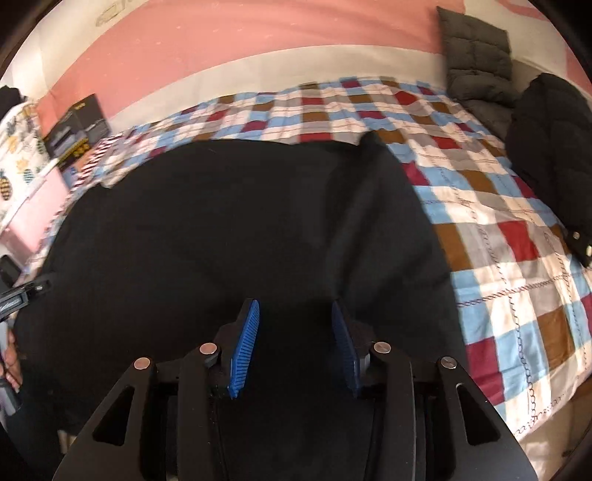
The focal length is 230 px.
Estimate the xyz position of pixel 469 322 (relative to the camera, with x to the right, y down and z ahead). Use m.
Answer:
(0.159, 0.066, 0.154)

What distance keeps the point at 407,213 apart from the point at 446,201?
16.4cm

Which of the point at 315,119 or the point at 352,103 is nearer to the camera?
the point at 315,119

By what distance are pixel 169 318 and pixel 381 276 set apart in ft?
0.467

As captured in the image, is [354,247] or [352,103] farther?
[352,103]

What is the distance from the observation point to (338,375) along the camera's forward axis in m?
0.110

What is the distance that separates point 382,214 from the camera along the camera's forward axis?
15.8cm

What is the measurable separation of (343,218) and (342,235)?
0.014 m

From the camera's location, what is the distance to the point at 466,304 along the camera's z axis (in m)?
0.167

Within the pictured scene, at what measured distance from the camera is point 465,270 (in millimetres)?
190

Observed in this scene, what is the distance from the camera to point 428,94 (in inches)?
22.93

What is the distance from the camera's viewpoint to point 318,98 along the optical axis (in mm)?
606

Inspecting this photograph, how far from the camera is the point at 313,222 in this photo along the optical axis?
16.2cm

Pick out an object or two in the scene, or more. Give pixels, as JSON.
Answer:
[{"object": "dark box", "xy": [78, 126]}, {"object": "grey quilted cushion", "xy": [474, 52]}, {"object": "checkered cover", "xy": [518, 259]}, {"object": "black padded jacket", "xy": [555, 148]}]

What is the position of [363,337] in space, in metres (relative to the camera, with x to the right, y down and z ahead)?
(0.027, 0.034, 0.081)

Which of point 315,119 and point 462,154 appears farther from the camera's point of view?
point 315,119

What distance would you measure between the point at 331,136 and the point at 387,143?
0.115 metres

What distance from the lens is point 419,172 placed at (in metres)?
0.306
